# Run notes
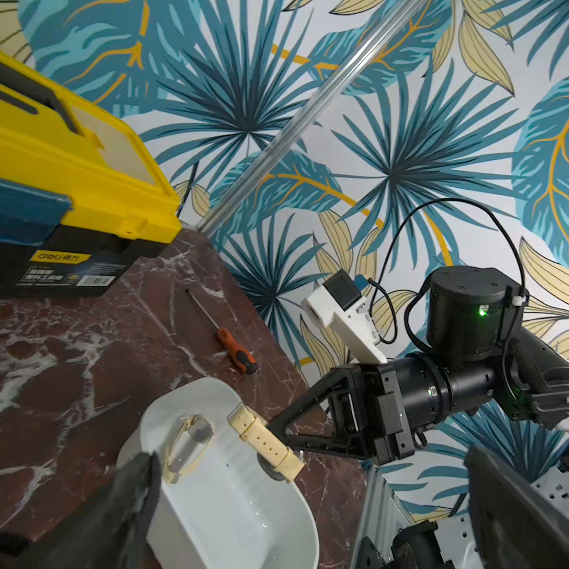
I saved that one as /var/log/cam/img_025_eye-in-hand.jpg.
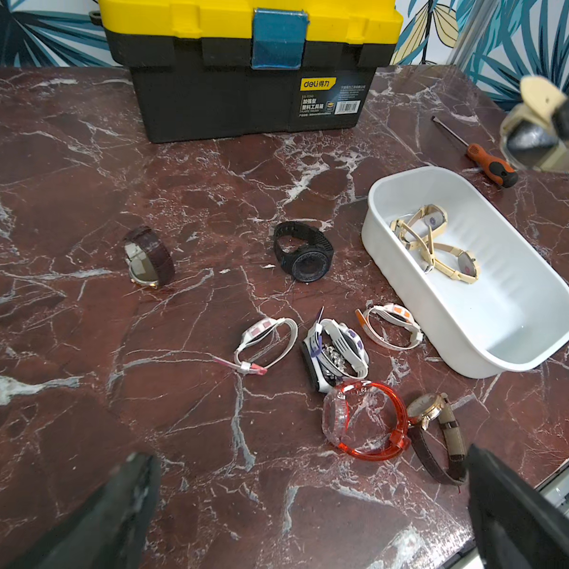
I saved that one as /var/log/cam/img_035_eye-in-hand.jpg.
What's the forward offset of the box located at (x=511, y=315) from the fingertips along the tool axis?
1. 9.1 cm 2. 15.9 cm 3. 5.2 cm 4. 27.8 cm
4.

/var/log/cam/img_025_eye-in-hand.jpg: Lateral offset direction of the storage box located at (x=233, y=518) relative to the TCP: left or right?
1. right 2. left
2.

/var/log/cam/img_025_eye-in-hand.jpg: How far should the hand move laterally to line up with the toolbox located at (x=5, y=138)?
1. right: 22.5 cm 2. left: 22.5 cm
2.

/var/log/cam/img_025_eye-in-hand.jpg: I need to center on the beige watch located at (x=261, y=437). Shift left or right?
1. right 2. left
2.

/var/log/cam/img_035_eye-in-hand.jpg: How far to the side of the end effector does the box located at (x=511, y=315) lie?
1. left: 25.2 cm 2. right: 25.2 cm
2.

